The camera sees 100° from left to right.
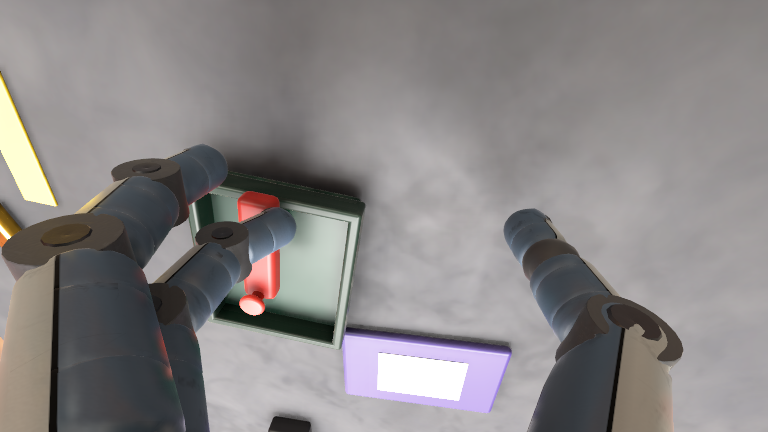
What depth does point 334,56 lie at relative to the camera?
13.4 centimetres

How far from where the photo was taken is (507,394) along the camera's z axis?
0.238m

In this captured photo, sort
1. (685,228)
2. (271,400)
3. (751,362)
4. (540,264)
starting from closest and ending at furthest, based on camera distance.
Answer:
(540,264)
(685,228)
(751,362)
(271,400)

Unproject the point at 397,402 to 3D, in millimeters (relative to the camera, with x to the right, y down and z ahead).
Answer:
(11, 150, 261)

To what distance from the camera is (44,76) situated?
15.3 cm

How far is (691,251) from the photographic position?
160mm

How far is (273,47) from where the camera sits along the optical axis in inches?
5.30

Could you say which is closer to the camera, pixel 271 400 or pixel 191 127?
pixel 191 127

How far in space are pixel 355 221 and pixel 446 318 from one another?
0.324 feet

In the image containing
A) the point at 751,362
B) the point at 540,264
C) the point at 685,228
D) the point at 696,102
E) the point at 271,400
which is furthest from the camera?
the point at 271,400

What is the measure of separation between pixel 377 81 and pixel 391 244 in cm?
8.5

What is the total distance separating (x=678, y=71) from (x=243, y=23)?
169 millimetres

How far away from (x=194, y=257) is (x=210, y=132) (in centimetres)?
8.7

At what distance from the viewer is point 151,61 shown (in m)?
0.144

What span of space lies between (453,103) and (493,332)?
146 millimetres

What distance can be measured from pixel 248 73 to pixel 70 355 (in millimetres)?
129

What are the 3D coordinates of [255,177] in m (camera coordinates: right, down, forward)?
(-0.064, -0.019, 0.162)

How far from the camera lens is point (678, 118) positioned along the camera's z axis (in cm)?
13.0

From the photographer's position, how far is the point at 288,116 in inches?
5.87

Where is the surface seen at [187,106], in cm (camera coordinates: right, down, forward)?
(-9.3, -5.2, 15.3)

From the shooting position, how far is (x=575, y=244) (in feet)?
0.544

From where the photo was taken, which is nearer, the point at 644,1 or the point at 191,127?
the point at 644,1
